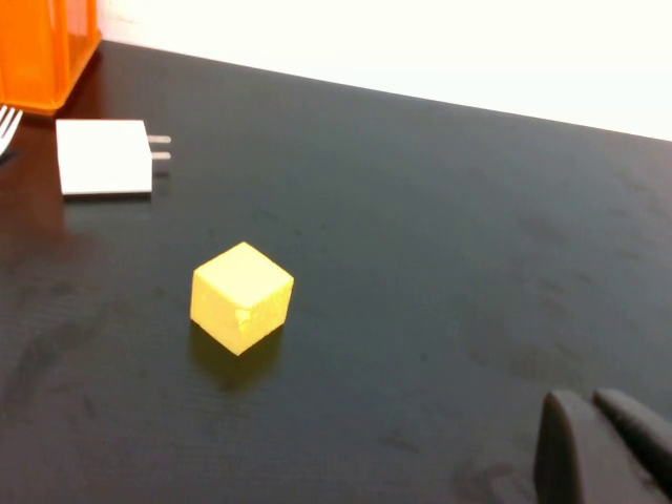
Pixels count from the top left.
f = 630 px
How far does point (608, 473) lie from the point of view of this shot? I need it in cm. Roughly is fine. It's roughly 9 centimeters from the lens.
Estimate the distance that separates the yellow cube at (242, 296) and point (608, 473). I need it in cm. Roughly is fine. It comes to 24 centimeters.
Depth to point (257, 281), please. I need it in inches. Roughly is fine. Approximately 13 inches.
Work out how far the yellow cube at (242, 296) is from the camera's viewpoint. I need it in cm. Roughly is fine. Approximately 31 centimeters.
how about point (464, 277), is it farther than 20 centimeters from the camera Yes.
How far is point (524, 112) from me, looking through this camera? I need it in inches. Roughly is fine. Depth: 25 inches.
